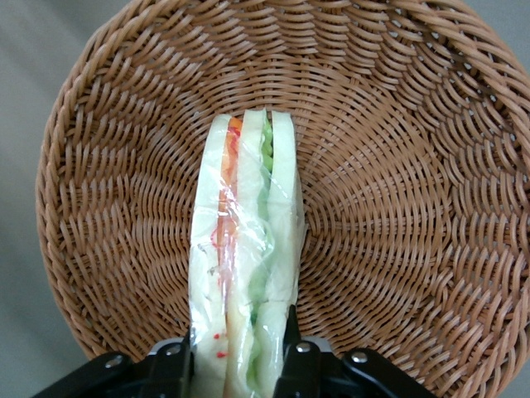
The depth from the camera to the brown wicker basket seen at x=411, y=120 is 7 inches.
